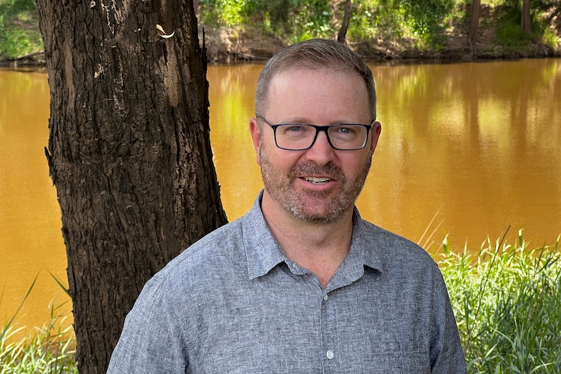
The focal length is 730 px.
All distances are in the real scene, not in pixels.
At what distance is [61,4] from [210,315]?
136 cm

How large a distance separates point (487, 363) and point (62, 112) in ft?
6.47

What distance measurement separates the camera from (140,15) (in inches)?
93.4

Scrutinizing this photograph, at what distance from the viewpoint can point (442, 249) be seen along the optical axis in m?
5.56

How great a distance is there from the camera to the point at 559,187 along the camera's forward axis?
727 centimetres

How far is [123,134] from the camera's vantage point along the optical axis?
236cm

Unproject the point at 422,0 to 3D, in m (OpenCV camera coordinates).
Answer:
(3.89, -5.14, 20.05)

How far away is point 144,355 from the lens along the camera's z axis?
1.38 metres

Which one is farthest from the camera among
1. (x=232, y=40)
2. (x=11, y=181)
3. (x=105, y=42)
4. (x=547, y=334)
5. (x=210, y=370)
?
(x=232, y=40)

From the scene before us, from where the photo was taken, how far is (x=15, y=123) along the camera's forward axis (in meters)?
10.1

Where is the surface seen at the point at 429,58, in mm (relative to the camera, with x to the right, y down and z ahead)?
(4021, -3467, 19703)

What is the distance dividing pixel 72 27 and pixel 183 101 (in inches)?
16.7

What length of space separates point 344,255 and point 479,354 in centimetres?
201

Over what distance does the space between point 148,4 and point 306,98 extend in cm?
112

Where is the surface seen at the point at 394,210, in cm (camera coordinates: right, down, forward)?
(103, 21, 660)

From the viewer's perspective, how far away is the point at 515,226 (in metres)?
6.15

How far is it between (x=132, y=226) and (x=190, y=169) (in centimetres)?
28

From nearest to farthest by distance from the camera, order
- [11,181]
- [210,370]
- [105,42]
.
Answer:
1. [210,370]
2. [105,42]
3. [11,181]

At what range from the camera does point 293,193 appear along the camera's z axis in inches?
58.7

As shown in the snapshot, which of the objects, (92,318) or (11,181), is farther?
(11,181)

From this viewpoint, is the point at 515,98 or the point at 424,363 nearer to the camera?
the point at 424,363

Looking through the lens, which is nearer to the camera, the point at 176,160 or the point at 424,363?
the point at 424,363

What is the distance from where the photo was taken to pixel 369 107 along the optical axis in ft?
5.11
